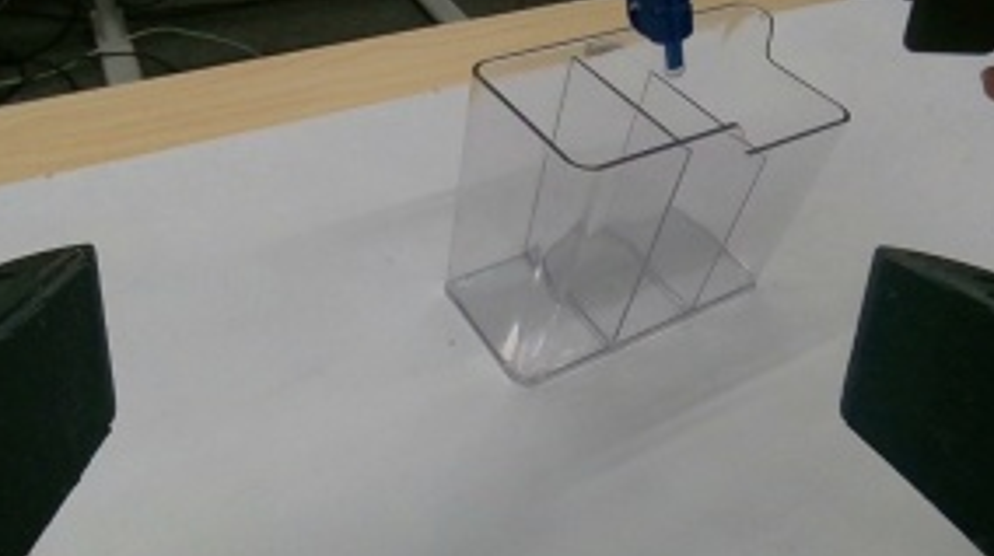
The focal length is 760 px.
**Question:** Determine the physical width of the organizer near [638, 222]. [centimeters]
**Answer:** roughly 14.6 cm

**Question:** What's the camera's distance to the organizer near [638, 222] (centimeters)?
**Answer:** It's about 23.6 cm away.

